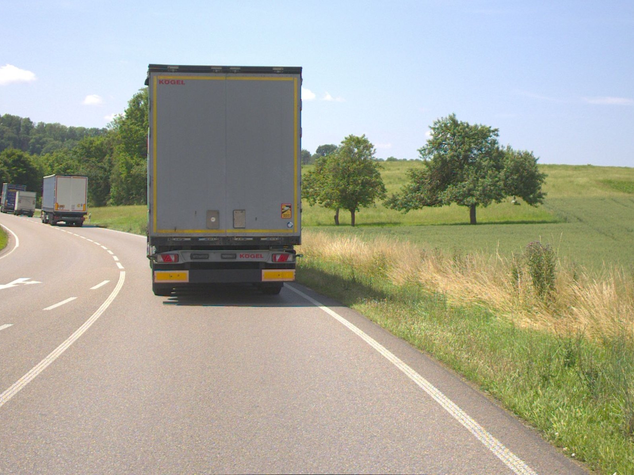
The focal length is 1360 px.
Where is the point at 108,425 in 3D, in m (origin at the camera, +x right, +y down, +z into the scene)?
(-1.51, 1.35, 9.83)

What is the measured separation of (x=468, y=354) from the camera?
1390cm

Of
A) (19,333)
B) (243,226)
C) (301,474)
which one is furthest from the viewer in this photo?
(243,226)

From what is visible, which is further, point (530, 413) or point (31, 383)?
point (31, 383)

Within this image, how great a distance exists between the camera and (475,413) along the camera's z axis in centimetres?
1044

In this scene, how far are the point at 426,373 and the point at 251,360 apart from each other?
2089mm

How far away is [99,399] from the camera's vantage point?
11116 millimetres

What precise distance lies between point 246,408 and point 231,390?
116 cm

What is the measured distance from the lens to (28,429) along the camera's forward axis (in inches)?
380

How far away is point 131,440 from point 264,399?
2108 mm

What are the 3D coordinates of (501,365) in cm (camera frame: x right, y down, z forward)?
(180, 124, 1324)

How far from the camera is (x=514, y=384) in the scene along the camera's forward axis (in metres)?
11.7

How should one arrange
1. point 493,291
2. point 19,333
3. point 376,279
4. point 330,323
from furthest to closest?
point 376,279
point 493,291
point 330,323
point 19,333

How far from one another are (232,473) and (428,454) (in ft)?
4.52

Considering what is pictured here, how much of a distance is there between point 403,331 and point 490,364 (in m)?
5.03

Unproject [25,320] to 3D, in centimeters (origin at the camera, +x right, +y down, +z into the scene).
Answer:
(-408, 116, 1897)

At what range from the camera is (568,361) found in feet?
41.6

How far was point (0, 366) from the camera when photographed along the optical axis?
44.6ft

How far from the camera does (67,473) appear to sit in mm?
8015

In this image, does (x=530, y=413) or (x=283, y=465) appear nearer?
(x=283, y=465)

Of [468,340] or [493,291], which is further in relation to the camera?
[493,291]

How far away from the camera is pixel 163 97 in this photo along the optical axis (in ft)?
70.5

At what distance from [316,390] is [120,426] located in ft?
7.91
